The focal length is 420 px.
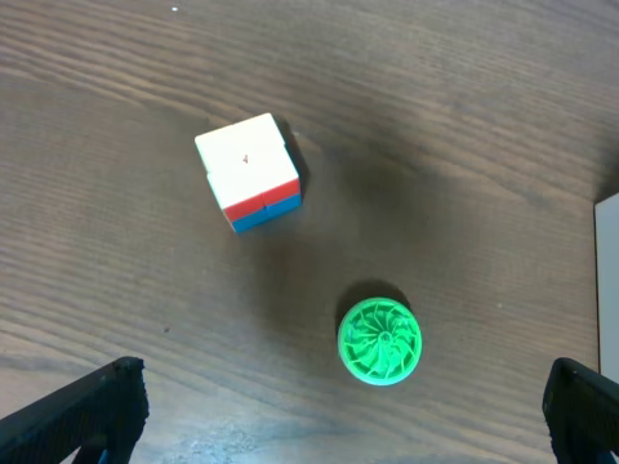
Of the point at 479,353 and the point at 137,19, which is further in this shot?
the point at 137,19

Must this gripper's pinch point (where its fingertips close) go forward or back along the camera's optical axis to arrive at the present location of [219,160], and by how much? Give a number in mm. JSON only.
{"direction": "forward", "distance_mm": 155}

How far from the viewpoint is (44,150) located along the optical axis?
0.31 m

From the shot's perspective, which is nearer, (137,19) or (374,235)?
(374,235)

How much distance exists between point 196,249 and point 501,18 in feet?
1.07

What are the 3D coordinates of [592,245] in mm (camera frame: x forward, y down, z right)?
(299, 10, 214)

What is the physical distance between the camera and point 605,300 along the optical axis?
0.917 feet

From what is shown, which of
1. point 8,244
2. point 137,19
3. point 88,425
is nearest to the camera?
point 88,425

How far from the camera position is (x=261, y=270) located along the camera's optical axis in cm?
28.6

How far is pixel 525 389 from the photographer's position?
268 millimetres

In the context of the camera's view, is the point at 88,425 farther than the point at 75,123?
No

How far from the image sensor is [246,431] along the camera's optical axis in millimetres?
257

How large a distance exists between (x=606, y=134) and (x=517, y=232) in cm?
12.6

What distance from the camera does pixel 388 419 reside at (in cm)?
26.1

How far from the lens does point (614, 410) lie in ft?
0.22

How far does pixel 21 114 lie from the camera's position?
0.31m

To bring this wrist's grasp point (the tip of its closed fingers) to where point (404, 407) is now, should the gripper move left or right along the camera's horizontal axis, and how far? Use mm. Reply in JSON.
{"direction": "right", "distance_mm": 55}

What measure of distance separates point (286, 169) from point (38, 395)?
200 millimetres

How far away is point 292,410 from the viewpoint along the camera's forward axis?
0.26 m

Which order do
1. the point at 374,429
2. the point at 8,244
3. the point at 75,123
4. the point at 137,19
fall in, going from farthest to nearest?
1. the point at 137,19
2. the point at 75,123
3. the point at 8,244
4. the point at 374,429

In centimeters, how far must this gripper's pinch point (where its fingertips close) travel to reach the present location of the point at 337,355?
18.3

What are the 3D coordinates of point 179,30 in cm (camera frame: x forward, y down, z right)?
(34.0, -16.1, -10.3)

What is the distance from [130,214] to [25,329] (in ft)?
0.31

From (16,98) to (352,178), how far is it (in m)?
0.25

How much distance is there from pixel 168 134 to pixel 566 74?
1.090 feet

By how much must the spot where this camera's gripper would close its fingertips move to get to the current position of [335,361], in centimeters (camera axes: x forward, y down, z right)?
(17.5, 5.0, 1.1)

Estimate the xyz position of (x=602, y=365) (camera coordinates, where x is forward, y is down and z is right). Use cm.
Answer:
(27.2, 9.2, 20.2)
